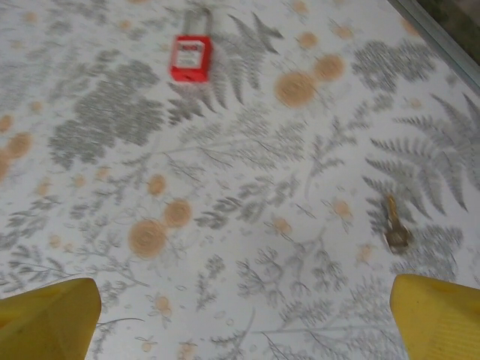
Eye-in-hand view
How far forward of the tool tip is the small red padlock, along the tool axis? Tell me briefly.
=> 27.0 centimetres along the approach axis.
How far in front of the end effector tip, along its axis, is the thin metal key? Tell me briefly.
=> 14.1 centimetres.
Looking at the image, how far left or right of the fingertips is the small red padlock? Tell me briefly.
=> For the small red padlock: 5.2 centimetres left.
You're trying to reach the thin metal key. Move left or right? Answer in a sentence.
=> That's right.
